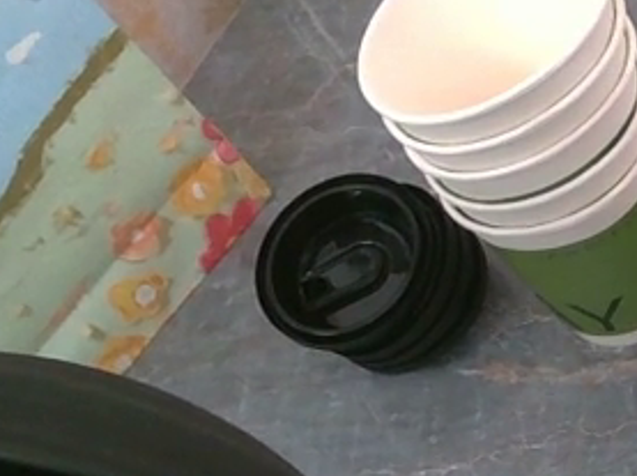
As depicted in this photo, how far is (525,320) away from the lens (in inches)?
16.80

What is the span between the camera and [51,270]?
1.694 ft

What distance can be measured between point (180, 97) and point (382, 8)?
230 mm

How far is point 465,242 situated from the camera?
42.2 centimetres

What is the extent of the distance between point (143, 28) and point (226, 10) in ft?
0.28

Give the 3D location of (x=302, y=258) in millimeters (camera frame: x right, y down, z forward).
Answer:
(-7, 11, 457)

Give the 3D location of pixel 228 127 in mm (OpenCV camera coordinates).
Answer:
(-62, -78, 662)

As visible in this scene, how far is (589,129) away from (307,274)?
0.20 meters

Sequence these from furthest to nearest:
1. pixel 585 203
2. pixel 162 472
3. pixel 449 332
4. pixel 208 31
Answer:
pixel 208 31, pixel 449 332, pixel 585 203, pixel 162 472

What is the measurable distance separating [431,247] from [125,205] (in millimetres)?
200

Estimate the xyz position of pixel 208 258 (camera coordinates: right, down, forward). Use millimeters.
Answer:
(-68, 14, 577)

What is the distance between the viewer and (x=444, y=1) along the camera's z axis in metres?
0.32

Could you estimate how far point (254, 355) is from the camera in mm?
515

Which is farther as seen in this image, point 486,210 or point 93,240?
point 93,240

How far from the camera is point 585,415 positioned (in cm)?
38.0

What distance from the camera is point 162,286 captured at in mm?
563

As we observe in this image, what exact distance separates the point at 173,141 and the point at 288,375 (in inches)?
5.98

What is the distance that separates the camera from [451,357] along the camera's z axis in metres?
0.44

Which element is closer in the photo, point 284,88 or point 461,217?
point 461,217

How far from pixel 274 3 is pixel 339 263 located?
0.35m

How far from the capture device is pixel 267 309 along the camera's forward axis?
1.411ft

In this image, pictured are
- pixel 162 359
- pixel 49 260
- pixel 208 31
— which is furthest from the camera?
pixel 208 31

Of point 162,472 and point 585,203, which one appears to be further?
point 585,203
